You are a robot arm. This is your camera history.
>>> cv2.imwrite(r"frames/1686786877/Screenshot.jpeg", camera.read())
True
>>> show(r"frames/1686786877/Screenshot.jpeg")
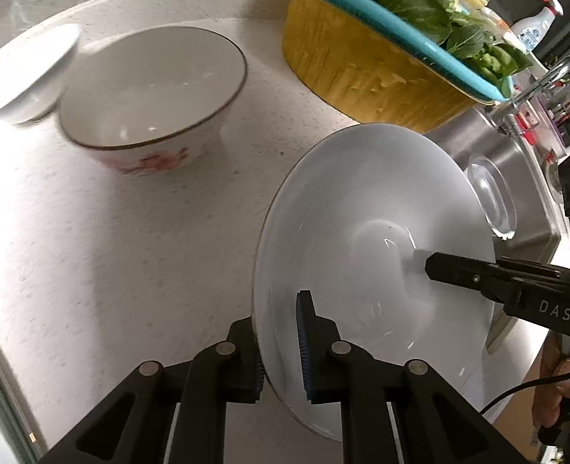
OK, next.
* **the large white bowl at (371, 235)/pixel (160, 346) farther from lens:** large white bowl at (371, 235)
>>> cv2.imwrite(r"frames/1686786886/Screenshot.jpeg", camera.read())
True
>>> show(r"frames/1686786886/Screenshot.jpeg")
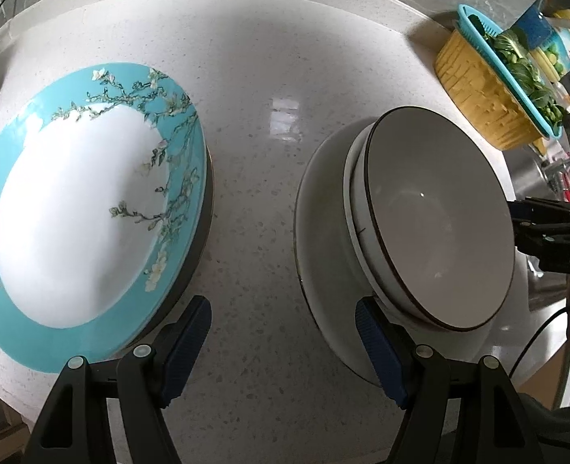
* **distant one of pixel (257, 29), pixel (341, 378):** pixel (257, 29)
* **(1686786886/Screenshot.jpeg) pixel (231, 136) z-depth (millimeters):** 184
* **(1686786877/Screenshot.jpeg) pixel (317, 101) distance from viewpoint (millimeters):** 197
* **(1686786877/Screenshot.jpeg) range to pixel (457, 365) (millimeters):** 130
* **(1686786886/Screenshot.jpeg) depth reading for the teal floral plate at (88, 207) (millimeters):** 142
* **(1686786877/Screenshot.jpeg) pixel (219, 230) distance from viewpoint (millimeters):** 145
